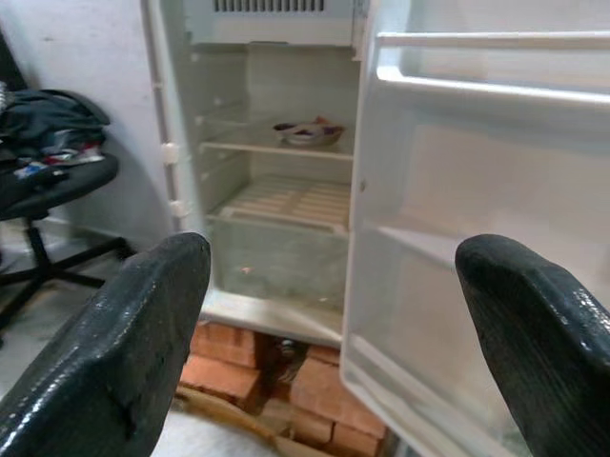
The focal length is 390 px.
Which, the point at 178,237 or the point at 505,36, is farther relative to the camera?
the point at 505,36

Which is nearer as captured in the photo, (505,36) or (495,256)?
(495,256)

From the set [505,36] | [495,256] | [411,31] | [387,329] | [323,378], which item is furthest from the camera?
[323,378]

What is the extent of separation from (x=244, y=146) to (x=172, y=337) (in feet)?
2.564

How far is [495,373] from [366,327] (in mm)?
595

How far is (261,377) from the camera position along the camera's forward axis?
101.4cm

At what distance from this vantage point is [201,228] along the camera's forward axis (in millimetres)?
913

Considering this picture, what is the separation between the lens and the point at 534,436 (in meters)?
0.071

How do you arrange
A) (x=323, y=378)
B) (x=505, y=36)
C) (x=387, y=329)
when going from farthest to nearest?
1. (x=323, y=378)
2. (x=387, y=329)
3. (x=505, y=36)

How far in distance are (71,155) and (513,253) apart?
1.357 m

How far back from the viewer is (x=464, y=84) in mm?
394

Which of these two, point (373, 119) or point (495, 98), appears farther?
point (373, 119)

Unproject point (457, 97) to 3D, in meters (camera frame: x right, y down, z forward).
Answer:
(0.175, -0.144, 0.441)

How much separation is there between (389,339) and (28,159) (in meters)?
1.074

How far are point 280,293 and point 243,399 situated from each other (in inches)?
10.56

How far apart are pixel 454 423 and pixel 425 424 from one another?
4.4cm

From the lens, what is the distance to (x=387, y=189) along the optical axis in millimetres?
569

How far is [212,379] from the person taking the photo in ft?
3.217

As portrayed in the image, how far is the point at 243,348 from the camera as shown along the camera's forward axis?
0.990 metres

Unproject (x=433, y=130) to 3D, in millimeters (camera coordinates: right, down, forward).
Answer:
(168, -122, 506)

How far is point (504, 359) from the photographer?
80 mm

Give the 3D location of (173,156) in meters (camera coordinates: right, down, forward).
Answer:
(-0.268, -0.138, 0.793)

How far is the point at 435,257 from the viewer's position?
0.489 meters
